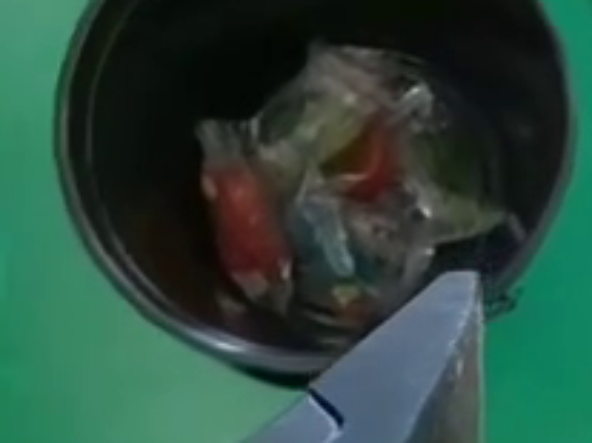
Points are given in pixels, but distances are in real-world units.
**Question:** Let me check the distance from pixel (270, 38) to pixel (356, 167).
**Answer:** Best guess: 2.2 in.

**Question:** Tell me how far it is between pixel (464, 12) and pixel (44, 235).
**Answer:** Around 7.5 in.

**Question:** how far away is pixel (533, 130) from the camera in this shot
**Answer:** 12.0 in or so.

**Question:** I wonder if pixel (356, 167) is further away from the camera than pixel (170, 284). Write 1 for yes and 0 for no.
**Answer:** 1

**Question:** What distance is pixel (270, 38) from the camera at?
**Answer:** Estimated at 13.8 in.

**Question:** What's the depth to pixel (44, 235)?
**Answer:** 15.8 in from the camera.

**Question:** Judging by depth only, is pixel (64, 238) nearer to the viewer than pixel (464, 12)? Write 1 for yes and 0 for no.
**Answer:** 0

